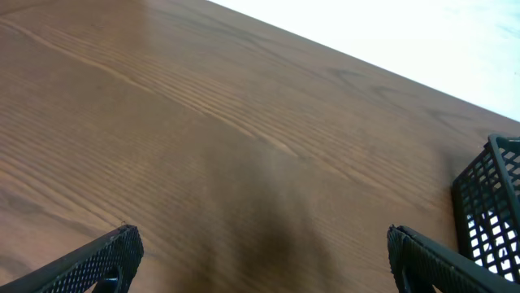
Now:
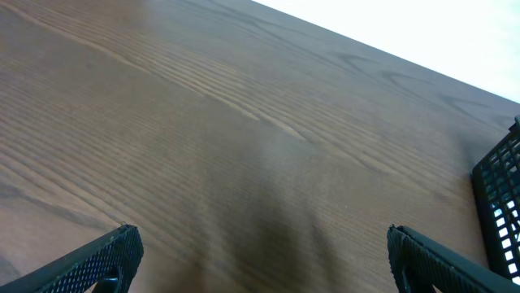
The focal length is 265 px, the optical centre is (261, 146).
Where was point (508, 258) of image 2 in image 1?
[479, 265]
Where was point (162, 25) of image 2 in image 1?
[165, 45]
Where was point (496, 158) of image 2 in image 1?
[472, 173]
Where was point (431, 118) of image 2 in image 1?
[417, 132]
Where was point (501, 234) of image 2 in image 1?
[473, 244]
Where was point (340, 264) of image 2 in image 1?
[326, 273]
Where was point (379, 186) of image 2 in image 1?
[365, 200]
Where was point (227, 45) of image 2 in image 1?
[226, 64]
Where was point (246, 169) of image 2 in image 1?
[242, 185]
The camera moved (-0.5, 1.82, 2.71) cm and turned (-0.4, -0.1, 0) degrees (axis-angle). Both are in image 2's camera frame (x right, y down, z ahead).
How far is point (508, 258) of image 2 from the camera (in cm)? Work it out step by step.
In image 1: (479, 265)
Lens distortion: small
Without the rotation = (479, 265) rotated by (0.4, 0.1, 0) degrees = (479, 263)
Parallax in x = 479 − 508 = -29 px
Pixels from centre = 479 − 261 = 218 px
Depth = (focal length × move right − pixels from centre × move ahead) ÷ parallax = (265 × (-0.5) − 218 × 2.71) ÷ (-29) = (-132.5 − 590.78) ÷ (-29) = -723.28 ÷ (-29) = 24.9 cm
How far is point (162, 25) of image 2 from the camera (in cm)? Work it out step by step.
In image 1: (165, 45)
Lens distortion: small
Without the rotation = (165, 45) rotated by (0.4, 0.1, 0) degrees = (165, 43)
Parallax in y = 43 − 25 = 18 px
Pixels from centre = 43 − 146 = -103 px
Depth = (focal length × move down − pixels from centre × move ahead) ÷ parallax = (265 × 1.82 − (-103) × 2.71) ÷ 18 = (482.3 − (-279.13)) ÷ 18 = 761.43 ÷ 18 = 42.3 cm
